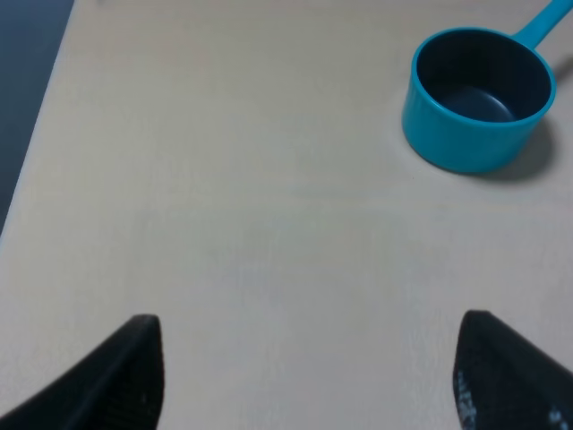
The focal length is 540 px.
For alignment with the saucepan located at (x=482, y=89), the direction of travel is right.
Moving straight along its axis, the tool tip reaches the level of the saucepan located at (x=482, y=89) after 15.7 in.
